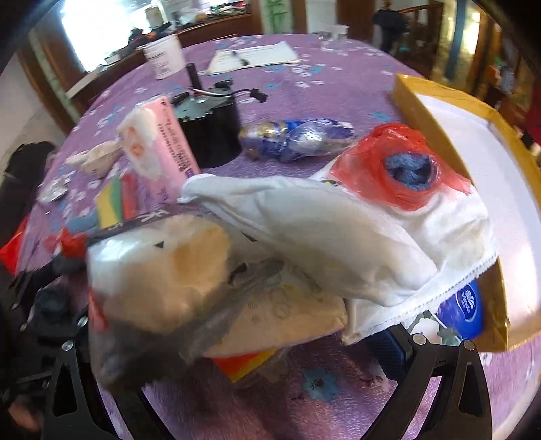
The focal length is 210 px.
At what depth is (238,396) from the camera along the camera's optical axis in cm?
8.9

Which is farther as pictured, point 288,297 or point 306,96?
point 306,96

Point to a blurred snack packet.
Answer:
(159, 271)

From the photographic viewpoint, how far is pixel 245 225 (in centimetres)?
8.9

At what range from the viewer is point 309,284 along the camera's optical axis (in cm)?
8.2

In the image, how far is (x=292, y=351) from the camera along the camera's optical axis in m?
0.100

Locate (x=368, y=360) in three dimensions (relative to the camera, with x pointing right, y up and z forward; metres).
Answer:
(0.058, -0.072, 0.092)

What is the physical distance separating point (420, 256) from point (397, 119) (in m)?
0.213

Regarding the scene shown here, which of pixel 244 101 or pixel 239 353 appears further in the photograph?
pixel 244 101

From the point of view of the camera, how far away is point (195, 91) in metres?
0.135

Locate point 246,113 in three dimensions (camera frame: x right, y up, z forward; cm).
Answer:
(-2.2, 13.5, 20.3)

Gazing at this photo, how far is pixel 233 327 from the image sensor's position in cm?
7.5

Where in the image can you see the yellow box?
(439, 142)

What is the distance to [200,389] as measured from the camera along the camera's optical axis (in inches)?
3.58

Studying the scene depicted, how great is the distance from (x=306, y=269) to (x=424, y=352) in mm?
62

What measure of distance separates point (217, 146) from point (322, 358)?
0.168m

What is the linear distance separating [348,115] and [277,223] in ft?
0.615

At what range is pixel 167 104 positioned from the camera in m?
0.100
